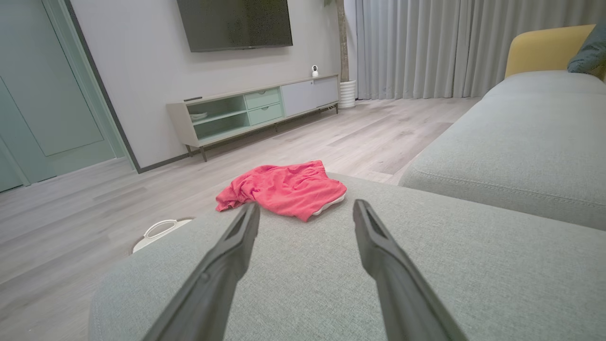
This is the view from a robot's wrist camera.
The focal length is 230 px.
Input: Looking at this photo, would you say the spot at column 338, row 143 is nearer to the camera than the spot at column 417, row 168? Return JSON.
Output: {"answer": false}
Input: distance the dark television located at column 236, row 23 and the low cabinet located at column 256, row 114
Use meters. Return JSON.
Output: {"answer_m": 0.86}
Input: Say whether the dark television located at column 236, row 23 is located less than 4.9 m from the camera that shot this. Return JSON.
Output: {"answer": true}
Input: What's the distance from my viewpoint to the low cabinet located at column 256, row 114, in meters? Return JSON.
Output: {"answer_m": 2.33}
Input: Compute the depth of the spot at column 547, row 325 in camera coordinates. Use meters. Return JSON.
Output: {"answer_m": 0.17}
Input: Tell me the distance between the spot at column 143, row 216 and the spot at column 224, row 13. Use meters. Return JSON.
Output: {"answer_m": 1.93}
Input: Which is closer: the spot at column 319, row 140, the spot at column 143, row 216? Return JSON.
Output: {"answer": "spot at column 143, row 216"}
